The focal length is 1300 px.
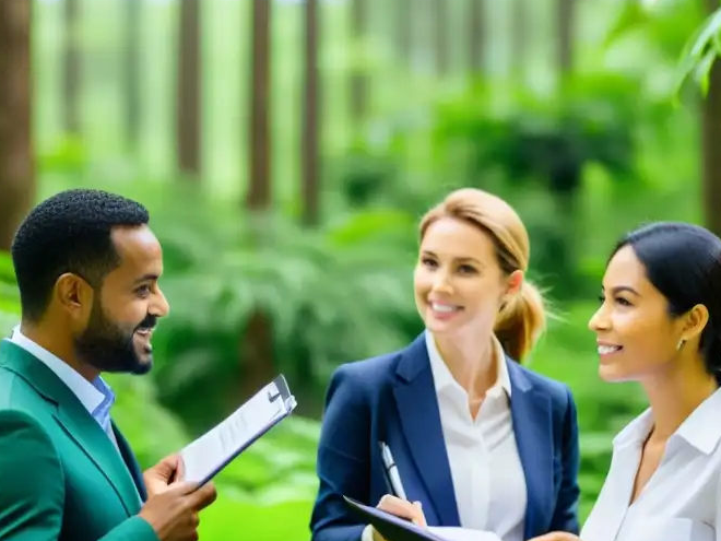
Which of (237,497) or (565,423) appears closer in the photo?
(565,423)

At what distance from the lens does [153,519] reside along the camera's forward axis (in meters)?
2.35

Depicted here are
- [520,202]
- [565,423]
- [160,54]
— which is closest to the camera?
[565,423]

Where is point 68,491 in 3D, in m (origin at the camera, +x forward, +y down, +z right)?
(2.34, 0.39, -0.52)

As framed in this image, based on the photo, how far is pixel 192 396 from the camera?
33.8 ft

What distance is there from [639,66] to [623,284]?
15154mm

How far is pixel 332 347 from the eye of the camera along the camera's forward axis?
32.4ft

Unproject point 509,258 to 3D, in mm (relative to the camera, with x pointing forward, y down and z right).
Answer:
(3051, -28, 351)

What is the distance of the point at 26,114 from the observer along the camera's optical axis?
7.10 m

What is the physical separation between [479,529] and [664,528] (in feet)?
1.71

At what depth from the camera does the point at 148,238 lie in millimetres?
2473

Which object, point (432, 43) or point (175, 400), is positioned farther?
point (432, 43)

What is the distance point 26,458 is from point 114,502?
22 cm

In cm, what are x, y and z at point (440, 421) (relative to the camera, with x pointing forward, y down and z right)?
(300, 35, 19)

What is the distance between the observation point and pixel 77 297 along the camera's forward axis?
2418 millimetres

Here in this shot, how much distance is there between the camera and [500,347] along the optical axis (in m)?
3.17

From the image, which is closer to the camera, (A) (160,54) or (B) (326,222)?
(B) (326,222)

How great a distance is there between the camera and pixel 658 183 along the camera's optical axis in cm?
1376

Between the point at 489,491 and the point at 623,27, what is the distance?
4.08 m

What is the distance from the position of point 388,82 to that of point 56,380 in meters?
21.0

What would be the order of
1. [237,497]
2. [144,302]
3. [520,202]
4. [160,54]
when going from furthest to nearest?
[160,54], [520,202], [237,497], [144,302]

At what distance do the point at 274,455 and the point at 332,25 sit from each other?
26870 mm

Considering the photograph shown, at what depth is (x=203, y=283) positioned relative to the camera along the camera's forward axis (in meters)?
10.1
